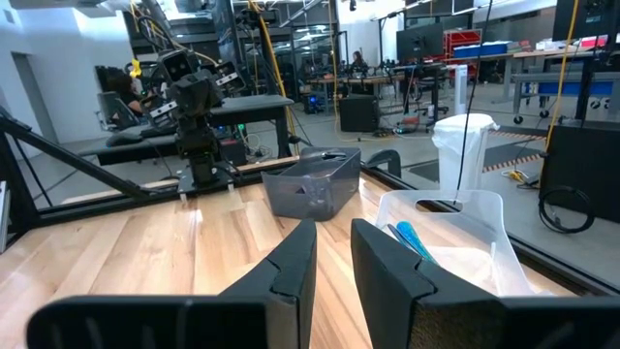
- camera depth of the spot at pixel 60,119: 478 centimeters
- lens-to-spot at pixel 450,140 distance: 220 centimeters
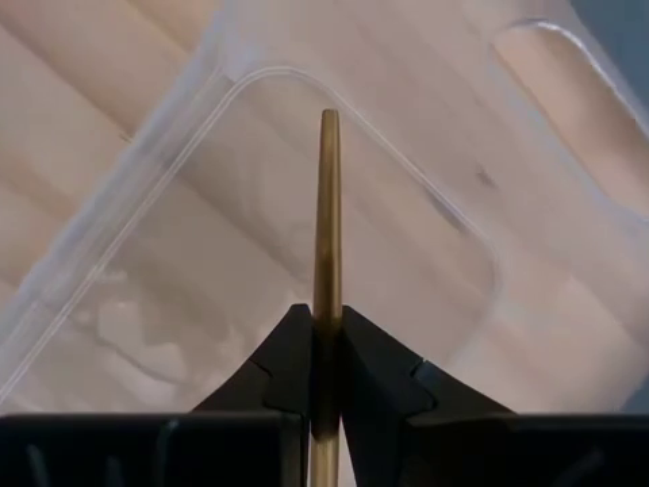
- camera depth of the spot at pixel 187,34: 12 centimeters
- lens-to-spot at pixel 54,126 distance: 11 centimeters
